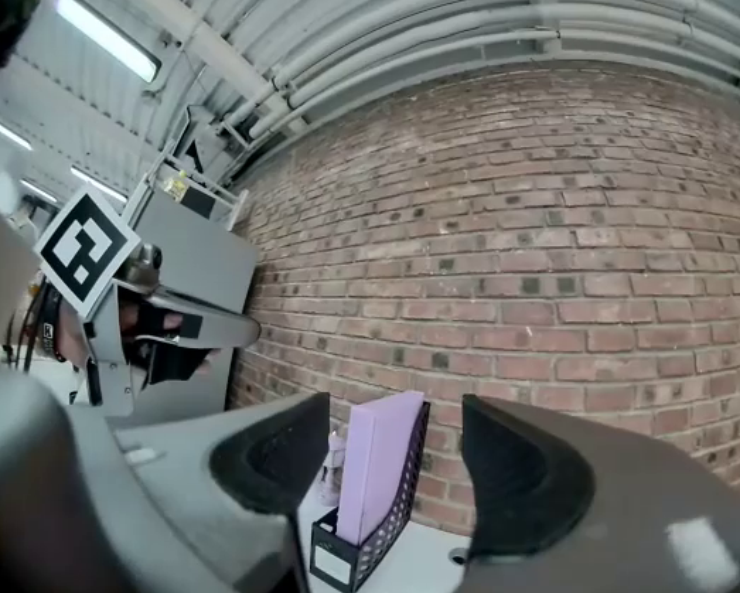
> I'd like the distance from the camera to the folder at pixel (x=378, y=469).
The picture puts the folder at pixel (x=378, y=469) at a depth of 26.1 cm.
> Is the spot at pixel (x=307, y=156) more remote from the camera than the spot at pixel (x=398, y=392)? Yes or no?
yes
> Quick check: how far is the folder at pixel (x=378, y=469) from the spot at pixel (x=481, y=221)?
The 3D distance between the folder at pixel (x=378, y=469) and the spot at pixel (x=481, y=221) comes to 57.8 cm.
> From this vantage point, how far off is the spot at pixel (x=389, y=242)?
Seen from the camera, the spot at pixel (x=389, y=242) lies at a depth of 63.1 cm.
> Please tell me the depth of the spot at pixel (x=481, y=221) as seen from the camera.
From where the picture was taken, the spot at pixel (x=481, y=221) is about 49.5 cm away.
> Judging from the image, how far is the spot at pixel (x=483, y=126) from the spot at pixel (x=398, y=392)?
The spot at pixel (x=398, y=392) lies at a distance from the spot at pixel (x=483, y=126) of about 91.1 cm.
> For this image, is the spot at pixel (x=505, y=378) less than 20 cm away from the camera? Yes or no?
no
> How far apart, point to point, are the spot at pixel (x=307, y=156) and the spot at pixel (x=416, y=283)?
Taking depth into account, the spot at pixel (x=307, y=156) and the spot at pixel (x=416, y=283) are 115.5 cm apart.
